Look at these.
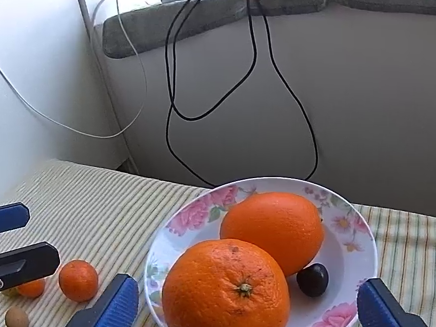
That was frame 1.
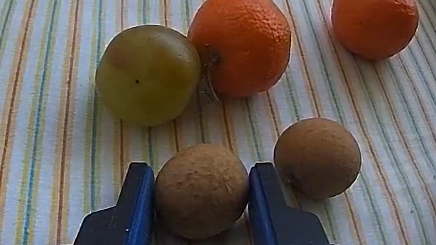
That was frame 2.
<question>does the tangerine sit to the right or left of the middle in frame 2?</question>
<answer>right</answer>
